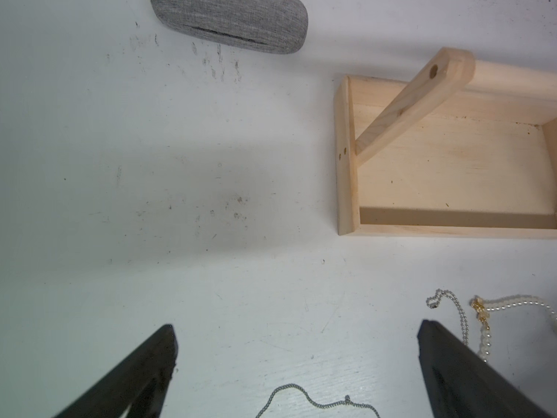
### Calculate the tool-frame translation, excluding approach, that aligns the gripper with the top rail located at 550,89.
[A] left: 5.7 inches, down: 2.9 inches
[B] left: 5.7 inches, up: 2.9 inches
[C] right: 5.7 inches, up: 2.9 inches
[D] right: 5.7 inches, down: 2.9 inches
C

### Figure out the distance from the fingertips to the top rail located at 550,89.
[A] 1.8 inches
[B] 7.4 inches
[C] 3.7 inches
B

